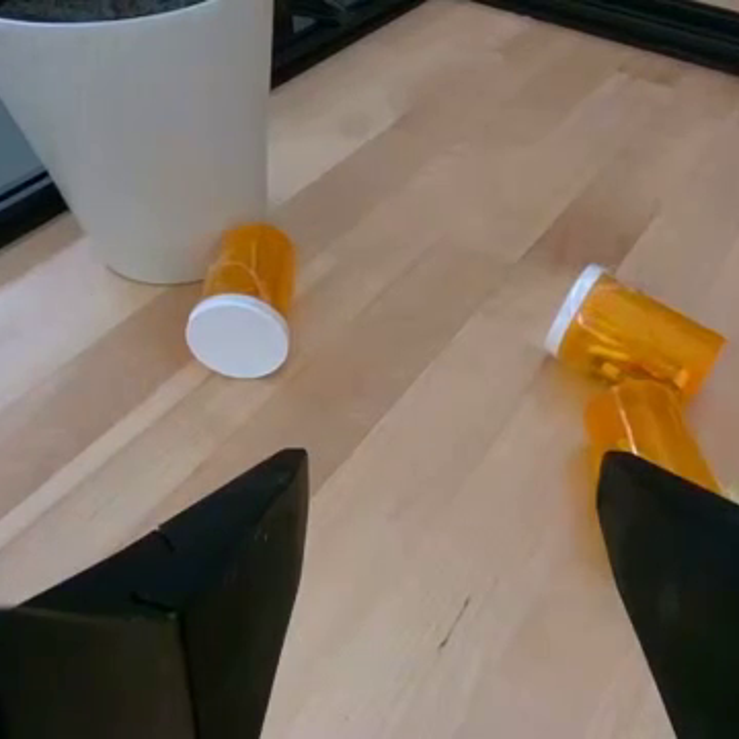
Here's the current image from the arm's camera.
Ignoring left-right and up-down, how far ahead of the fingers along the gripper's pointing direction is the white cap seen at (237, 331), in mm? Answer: roughly 185 mm
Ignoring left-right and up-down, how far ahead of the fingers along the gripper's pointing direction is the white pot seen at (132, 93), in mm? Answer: roughly 188 mm
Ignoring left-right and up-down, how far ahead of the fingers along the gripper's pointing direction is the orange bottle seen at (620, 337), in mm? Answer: roughly 188 mm
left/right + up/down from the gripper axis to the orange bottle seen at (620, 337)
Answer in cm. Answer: right by 9 cm and down by 3 cm
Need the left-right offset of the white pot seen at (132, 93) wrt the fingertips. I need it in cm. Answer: left by 11 cm
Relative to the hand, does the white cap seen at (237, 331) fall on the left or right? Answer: left
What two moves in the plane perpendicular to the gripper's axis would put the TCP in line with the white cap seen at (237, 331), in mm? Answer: left by 79 mm and down by 26 mm
